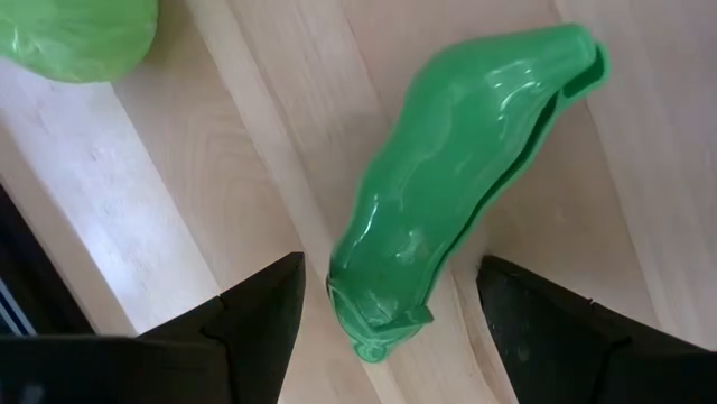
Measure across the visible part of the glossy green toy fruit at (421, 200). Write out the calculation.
True size ≈ 7.7 cm
Edge pixels: (338, 316), (545, 28)
Size in pixels = √((545 - 338)² + (316 - 28)²) = 355 px
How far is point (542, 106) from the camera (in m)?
0.071
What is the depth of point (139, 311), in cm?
16.9
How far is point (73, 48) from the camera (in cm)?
9.5
